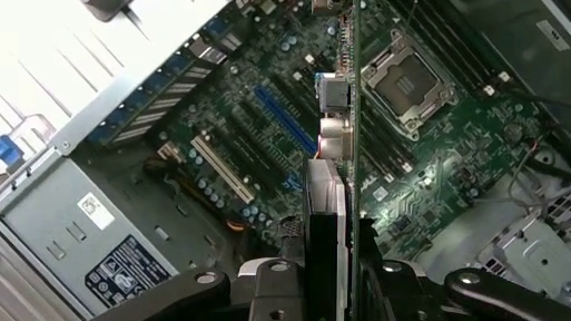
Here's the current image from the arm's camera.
To drag the motherboard at (442, 130) across to the CPU socket, does it go up or down in the image?
Options: down | up
up
Is the CPU socket too wide for fingers limited to a 11 centimetres opening?
Options: No | Yes
No
